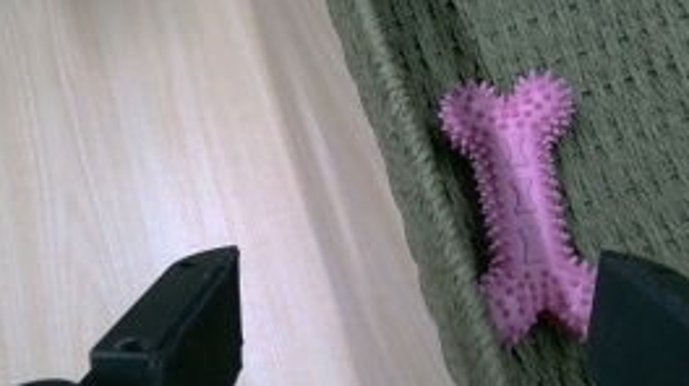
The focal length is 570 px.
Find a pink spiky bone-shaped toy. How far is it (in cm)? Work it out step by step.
Position in the image: (505, 131)
Opposite edges: (506, 98), (533, 321)
Span in pixels = sqrt((533 - 506)^2 + (321 - 98)^2) = 225 px
True span: about 9.5 cm
Depth = focal length * true span / span in pixels = 570 * 9.5 / 225 = 24.1 cm
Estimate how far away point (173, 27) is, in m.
0.32
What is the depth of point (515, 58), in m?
0.28
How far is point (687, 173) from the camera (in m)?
0.25
